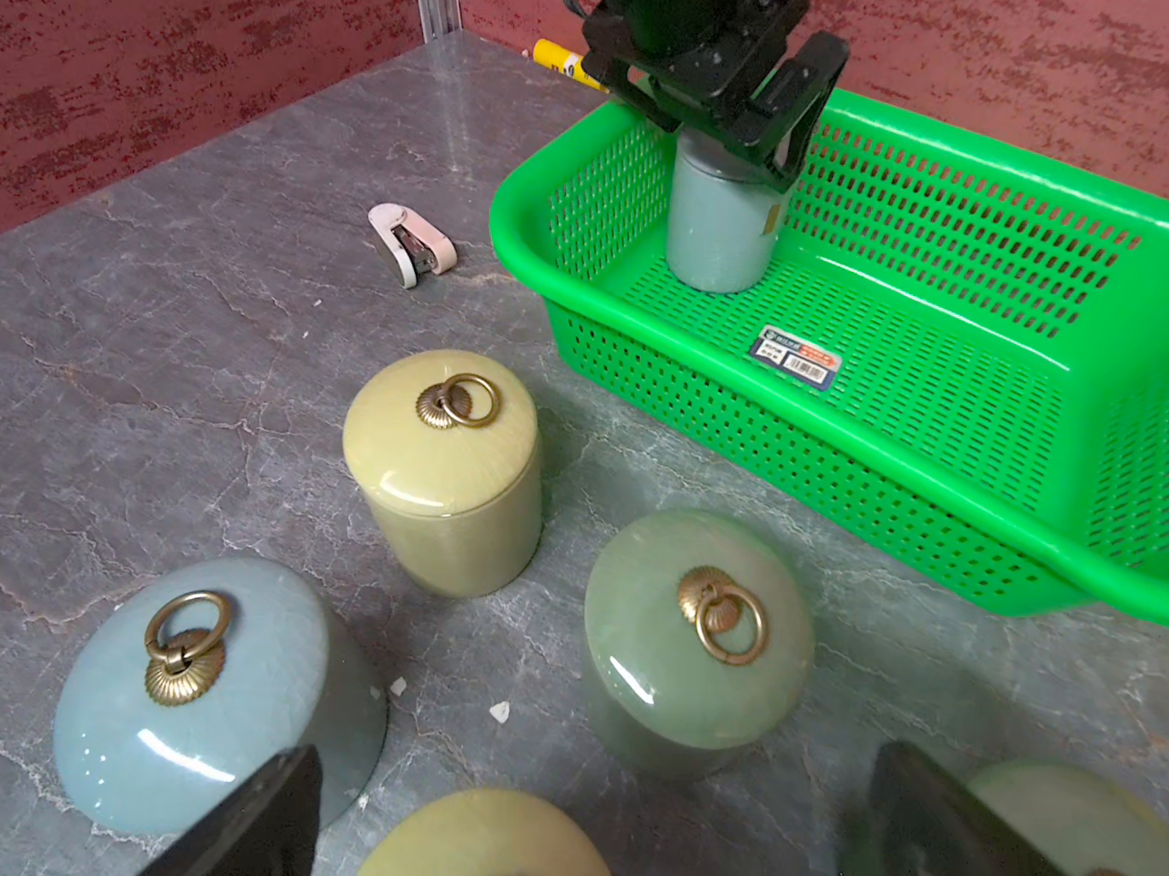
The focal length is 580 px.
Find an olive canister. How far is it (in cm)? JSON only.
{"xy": [439, 418], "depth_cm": 22.9}
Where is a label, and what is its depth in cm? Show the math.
Position in the image: (781, 351)
Endpoints: (759, 338), (836, 376)
Apparent span = √((836 − 759)² + (376 − 338)²) = 86 px
True span ≈ 5.4 cm
Distance from the camera = focal length × true span / apparent span = 580 × 5.4 / 86 = 36.4 cm
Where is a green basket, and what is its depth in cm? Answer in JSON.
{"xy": [1055, 436], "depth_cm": 35.4}
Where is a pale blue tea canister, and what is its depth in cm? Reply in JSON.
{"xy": [222, 671], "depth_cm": 17.6}
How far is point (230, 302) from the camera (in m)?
0.399
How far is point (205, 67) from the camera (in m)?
0.539
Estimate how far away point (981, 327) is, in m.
0.397
